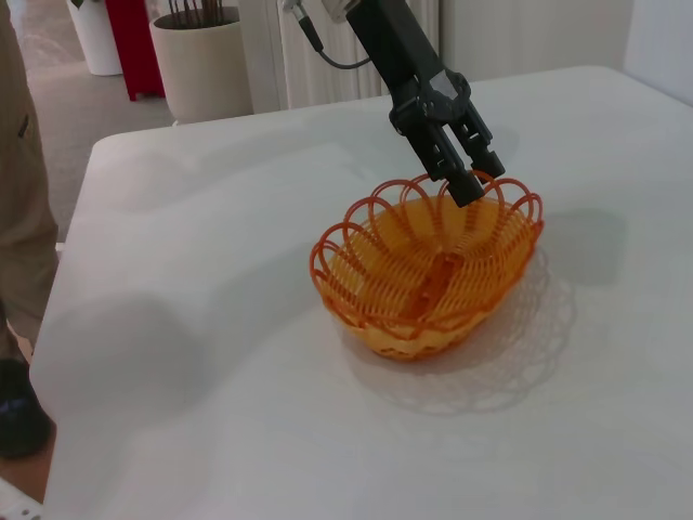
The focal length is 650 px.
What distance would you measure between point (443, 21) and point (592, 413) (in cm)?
169.4

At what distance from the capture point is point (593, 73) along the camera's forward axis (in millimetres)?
770

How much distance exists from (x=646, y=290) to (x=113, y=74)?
3.258m

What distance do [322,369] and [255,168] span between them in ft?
0.968

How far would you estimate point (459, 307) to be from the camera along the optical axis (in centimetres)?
40.6

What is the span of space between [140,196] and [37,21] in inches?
164.67

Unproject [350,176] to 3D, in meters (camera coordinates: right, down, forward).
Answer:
(-0.003, -0.076, 0.586)

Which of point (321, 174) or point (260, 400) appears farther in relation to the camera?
point (321, 174)

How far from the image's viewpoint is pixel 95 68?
3.222 metres

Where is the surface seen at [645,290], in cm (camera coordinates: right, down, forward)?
(18.2, 1.8, 41.2)

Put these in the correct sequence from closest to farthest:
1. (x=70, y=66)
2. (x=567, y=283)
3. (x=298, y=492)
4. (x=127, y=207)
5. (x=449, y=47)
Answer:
(x=298, y=492)
(x=567, y=283)
(x=127, y=207)
(x=449, y=47)
(x=70, y=66)

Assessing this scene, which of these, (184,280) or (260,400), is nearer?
(260,400)

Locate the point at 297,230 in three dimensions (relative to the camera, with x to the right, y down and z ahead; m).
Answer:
(-0.044, -0.024, 0.509)

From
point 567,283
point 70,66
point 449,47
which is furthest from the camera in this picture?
point 70,66

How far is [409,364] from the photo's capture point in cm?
37.0

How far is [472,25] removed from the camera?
64.73 inches

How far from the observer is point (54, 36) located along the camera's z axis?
4046mm

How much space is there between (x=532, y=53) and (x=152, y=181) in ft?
3.285

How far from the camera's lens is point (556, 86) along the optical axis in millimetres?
742

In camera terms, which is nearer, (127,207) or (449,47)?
(127,207)

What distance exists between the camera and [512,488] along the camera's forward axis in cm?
29.7

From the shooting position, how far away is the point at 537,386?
1.145 feet

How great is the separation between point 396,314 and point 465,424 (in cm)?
9.3
